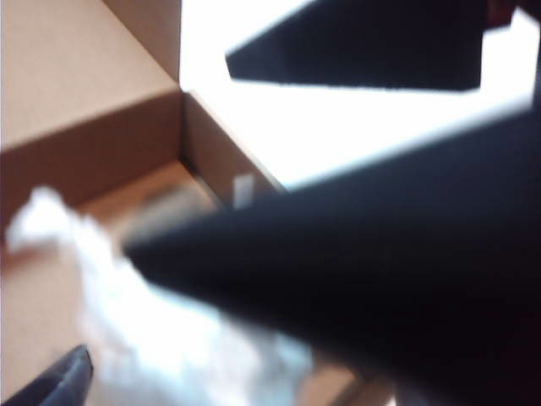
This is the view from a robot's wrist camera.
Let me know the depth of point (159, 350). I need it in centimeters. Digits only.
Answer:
20.1
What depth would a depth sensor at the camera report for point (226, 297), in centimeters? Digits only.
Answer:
5.8
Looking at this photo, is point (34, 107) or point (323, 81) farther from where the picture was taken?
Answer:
point (34, 107)
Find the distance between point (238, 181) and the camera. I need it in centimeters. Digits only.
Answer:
22.7
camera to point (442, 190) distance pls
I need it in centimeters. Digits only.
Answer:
3.9
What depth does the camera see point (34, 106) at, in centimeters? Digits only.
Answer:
19.6
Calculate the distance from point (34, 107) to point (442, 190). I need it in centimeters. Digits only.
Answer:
21.6
